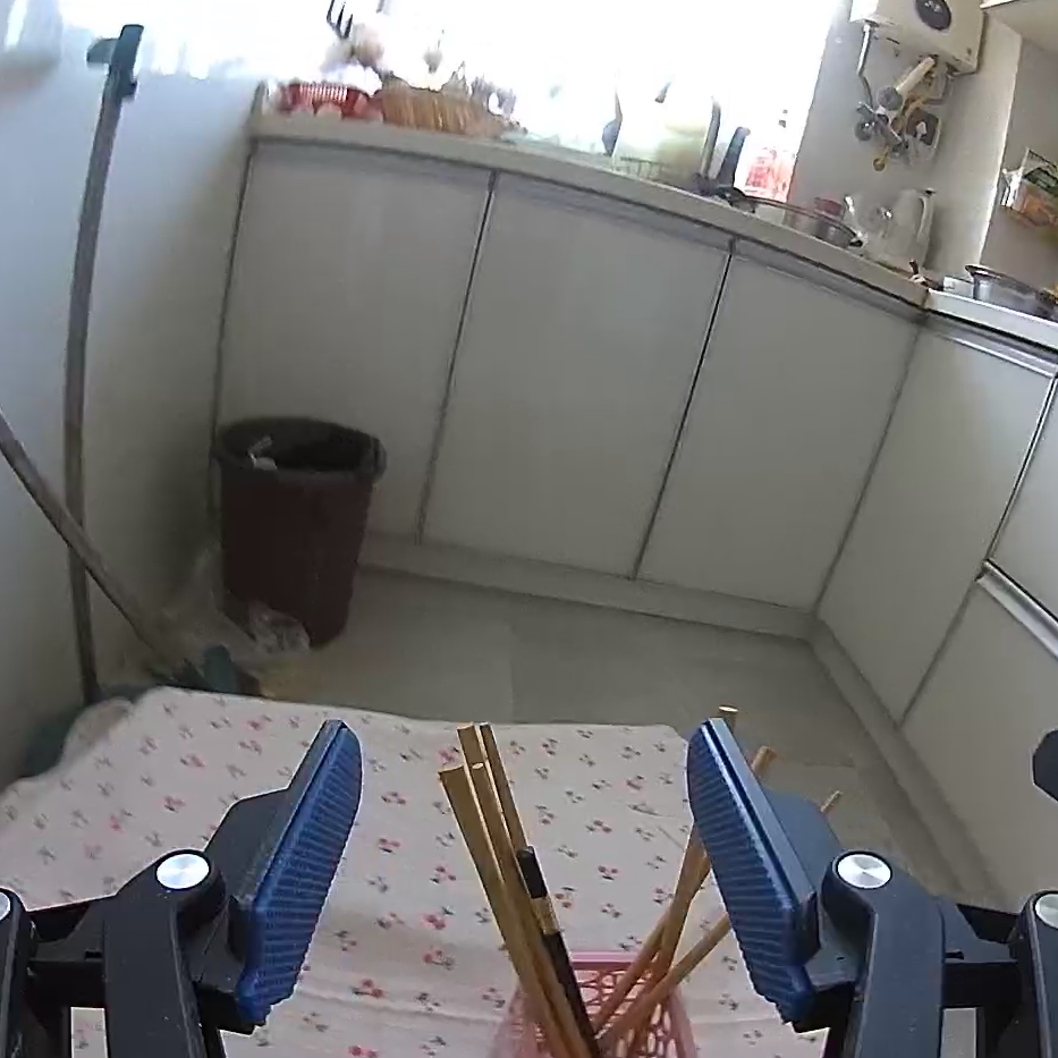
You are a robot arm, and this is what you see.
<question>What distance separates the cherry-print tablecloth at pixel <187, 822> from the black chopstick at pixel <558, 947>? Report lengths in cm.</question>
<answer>28.5 centimeters.</answer>
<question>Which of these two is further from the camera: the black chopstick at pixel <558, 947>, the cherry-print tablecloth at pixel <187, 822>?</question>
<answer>The cherry-print tablecloth.</answer>
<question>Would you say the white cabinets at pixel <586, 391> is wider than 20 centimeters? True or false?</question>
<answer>True.</answer>
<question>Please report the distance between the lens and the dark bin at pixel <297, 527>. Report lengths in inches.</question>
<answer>36.2 inches.</answer>
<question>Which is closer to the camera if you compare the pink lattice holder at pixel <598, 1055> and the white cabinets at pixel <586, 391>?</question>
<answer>The pink lattice holder.</answer>
